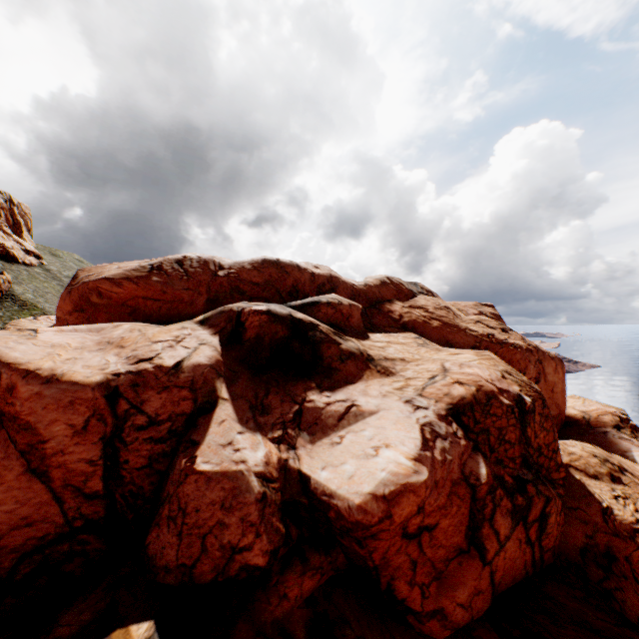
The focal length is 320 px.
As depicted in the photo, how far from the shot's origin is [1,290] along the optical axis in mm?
46219

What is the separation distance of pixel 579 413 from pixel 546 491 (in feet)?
97.7

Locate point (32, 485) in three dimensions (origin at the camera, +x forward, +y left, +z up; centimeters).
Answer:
(1249, 1122, -650)

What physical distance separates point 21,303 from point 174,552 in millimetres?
54255

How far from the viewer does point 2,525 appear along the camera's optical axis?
12.1 m

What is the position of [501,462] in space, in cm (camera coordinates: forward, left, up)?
(1437, -819, -644)

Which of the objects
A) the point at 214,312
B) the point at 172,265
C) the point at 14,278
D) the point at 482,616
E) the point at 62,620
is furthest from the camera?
the point at 14,278

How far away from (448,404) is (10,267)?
7656cm

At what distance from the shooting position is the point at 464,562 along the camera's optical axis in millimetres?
12289

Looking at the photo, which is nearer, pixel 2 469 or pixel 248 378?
pixel 2 469

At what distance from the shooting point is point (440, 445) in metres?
13.4

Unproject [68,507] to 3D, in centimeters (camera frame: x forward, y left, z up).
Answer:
(1291, 1015, -761)

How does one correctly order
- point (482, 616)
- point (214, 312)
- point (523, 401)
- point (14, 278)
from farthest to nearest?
point (14, 278) > point (214, 312) > point (523, 401) > point (482, 616)

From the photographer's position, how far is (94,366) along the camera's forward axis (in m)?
14.6

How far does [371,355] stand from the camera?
20.3 metres

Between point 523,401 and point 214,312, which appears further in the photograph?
point 214,312

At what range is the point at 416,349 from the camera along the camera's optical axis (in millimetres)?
22969

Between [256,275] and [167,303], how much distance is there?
680cm

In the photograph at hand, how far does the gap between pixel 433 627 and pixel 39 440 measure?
16198 millimetres

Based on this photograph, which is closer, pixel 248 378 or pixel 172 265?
pixel 248 378

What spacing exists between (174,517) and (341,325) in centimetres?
1579

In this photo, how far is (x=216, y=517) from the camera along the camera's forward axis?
11.4 metres

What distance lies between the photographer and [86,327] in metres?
17.6
